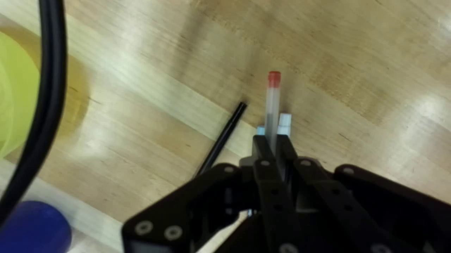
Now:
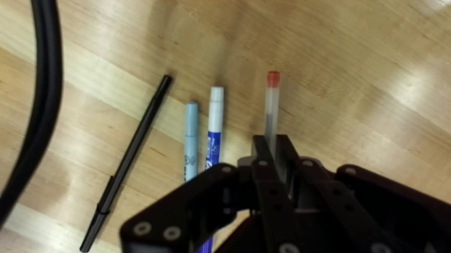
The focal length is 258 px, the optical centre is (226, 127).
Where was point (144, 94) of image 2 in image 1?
[220, 118]
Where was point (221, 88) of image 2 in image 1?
[289, 115]
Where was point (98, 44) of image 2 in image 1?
[186, 74]
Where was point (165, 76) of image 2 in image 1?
[240, 103]
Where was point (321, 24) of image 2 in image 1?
[379, 62]
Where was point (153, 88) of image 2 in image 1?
[228, 113]
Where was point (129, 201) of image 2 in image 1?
hidden
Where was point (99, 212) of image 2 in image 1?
hidden
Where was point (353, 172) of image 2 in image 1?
on the gripper
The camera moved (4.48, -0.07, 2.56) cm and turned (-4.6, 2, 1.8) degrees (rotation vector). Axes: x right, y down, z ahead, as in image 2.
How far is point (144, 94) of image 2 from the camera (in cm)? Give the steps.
Match in image 1: (220, 118)
Lens distortion: small
Without the rotation = (220, 118) rotated by (4.6, -2, -1.8) degrees = (210, 97)
Parallax in x = 210 − 144 = 66 px
Pixels from centre = 210 − 226 = -16 px
Depth = (focal length × move right − pixels from centre × move ahead) ÷ parallax = (258 × 4.48 − (-16) × 2.56) ÷ 66 = (1155.84 − (-40.96)) ÷ 66 = 1196.8 ÷ 66 = 18.1 cm
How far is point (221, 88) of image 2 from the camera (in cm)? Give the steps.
Match in image 1: (289, 115)
Lens distortion: small
Without the rotation = (289, 115) rotated by (4.6, -2, -1.8) degrees = (279, 92)
Parallax in x = 279 − 221 = 58 px
Pixels from centre = 279 − 226 = 53 px
Depth = (focal length × move right − pixels from centre × move ahead) ÷ parallax = (258 × 4.48 − 53 × 2.56) ÷ 58 = (1155.84 − 135.68) ÷ 58 = 1020.16 ÷ 58 = 17.6 cm
